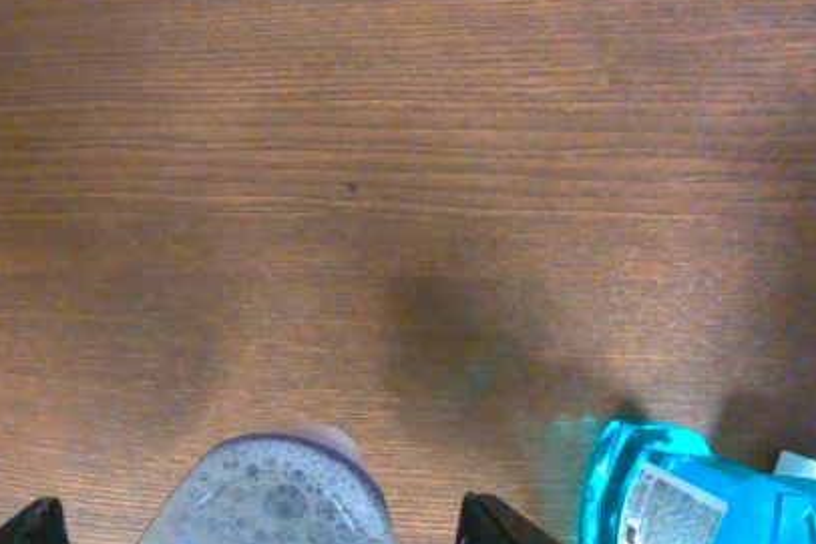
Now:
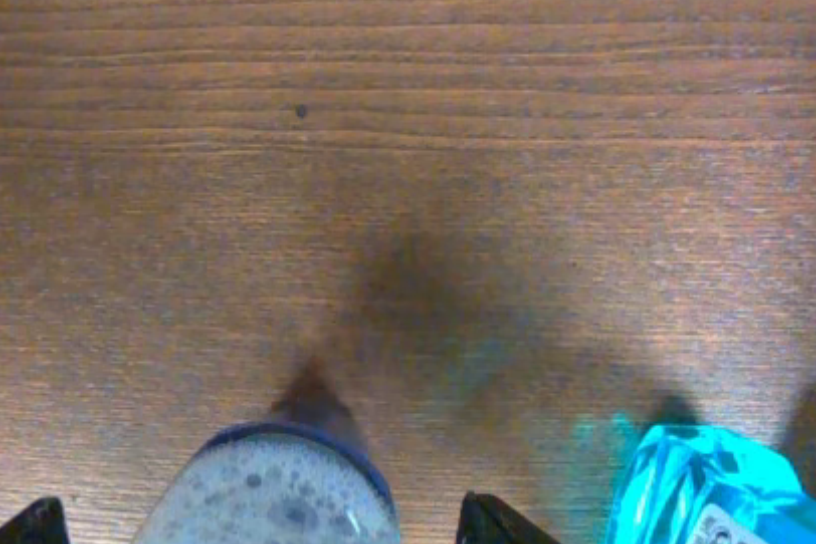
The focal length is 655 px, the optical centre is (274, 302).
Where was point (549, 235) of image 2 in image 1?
[532, 279]
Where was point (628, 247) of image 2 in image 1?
[590, 289]
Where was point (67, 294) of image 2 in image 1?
[172, 314]
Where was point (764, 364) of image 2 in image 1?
[695, 378]
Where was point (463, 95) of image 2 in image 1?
[469, 178]
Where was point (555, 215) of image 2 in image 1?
[536, 265]
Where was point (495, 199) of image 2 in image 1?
[492, 252]
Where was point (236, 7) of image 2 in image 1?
[307, 113]
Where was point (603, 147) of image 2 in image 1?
[571, 217]
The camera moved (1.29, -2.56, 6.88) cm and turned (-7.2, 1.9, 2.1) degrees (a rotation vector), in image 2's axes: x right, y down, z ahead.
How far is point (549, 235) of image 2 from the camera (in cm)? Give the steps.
Match in image 1: (532, 279)
Lens distortion: small
With the camera's turn undone = (532, 279) rotated by (7.2, -1.9, -2.1) degrees = (508, 187)
Shift in y = 187 - 235 = -48 px
Pixels from centre = 187 - 302 = -115 px
Depth = (focal length * move down - pixels from centre * move ahead) / shift = (655 * (-2.56) - (-115) * 6.88) / (-48) = (-1676.8 - (-791.2)) / (-48) = -885.6 / (-48) = 18.4 cm
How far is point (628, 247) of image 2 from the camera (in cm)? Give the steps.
Match in image 1: (590, 289)
Lens distortion: small
With the camera's turn undone = (590, 289) rotated by (7.2, -1.9, -2.1) degrees = (565, 196)
Shift in x = 565 - 628 = -63 px
Pixels from centre = 565 - 274 = 291 px
Depth = (focal length * move right - pixels from centre * move ahead) / shift = (655 * 1.29 - 291 * 6.88) / (-63) = (844.95 - 2002.08) / (-63) = -1157.13 / (-63) = 18.4 cm
